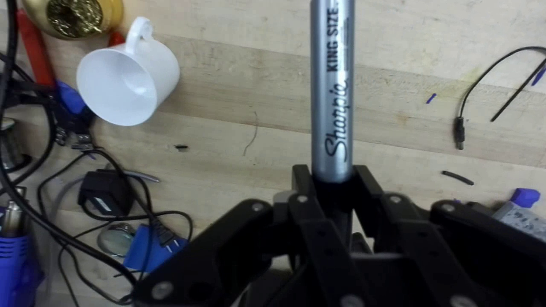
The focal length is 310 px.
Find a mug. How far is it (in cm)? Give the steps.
Location: (128, 73)
Endpoints: (89, 107), (168, 49)
Size in pixels = √((168 - 89)² + (107 - 49)²) = 98 px
Physical size ≈ 9.9 cm
Distance from the camera = focal length × physical size / size in pixels = 310 × 9.9 / 98 = 31.3 cm
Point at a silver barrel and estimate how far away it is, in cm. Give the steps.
Location: (336, 114)
Endpoints: (311, 91), (352, 91)
Size in pixels = 352 - 311 = 41 px
Physical size ≈ 1.9 cm
Distance from the camera = focal length × physical size / size in pixels = 310 × 1.9 / 41 = 14.4 cm
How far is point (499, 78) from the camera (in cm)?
34.8
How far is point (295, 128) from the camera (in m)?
0.389
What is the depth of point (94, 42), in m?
0.350
